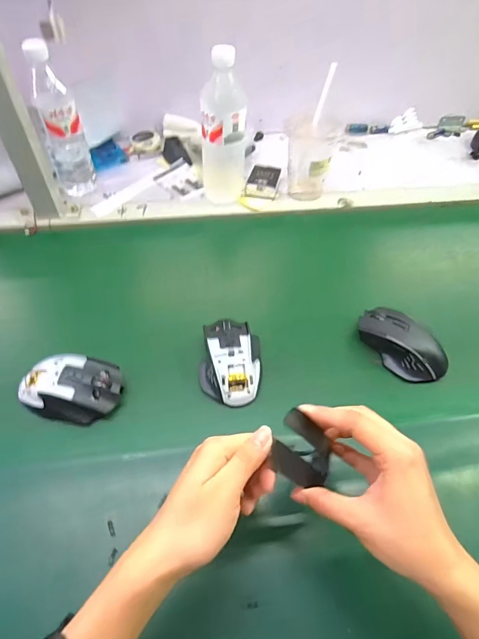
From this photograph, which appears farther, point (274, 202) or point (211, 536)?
point (274, 202)

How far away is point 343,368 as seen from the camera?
103.5 centimetres

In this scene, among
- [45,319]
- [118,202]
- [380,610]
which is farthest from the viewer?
[45,319]

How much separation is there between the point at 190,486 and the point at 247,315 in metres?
0.82

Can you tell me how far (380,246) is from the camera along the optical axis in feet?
2.97

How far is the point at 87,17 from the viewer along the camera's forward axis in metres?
0.67

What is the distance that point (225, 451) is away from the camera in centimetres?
28.4

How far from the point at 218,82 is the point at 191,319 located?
2.011 ft

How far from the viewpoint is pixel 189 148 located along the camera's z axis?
754 millimetres

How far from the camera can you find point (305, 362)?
1.07m

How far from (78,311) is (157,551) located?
78.2 centimetres

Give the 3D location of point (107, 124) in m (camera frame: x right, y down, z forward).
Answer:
(-0.264, -0.390, 0.781)

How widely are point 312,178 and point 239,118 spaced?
0.16 meters

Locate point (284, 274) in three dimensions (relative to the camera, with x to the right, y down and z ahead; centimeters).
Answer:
(11.6, -11.8, 101.7)

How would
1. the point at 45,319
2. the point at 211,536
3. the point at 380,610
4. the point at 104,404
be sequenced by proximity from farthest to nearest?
the point at 45,319, the point at 104,404, the point at 380,610, the point at 211,536

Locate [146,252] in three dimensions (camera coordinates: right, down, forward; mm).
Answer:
(-227, -163, 954)

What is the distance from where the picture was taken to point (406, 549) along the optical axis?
0.858 ft

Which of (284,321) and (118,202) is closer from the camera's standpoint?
(118,202)

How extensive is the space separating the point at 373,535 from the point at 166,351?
0.85 metres

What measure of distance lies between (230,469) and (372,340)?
0.30 m

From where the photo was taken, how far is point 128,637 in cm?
24.1

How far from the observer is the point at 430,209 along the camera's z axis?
2.600ft

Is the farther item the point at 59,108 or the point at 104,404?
the point at 59,108
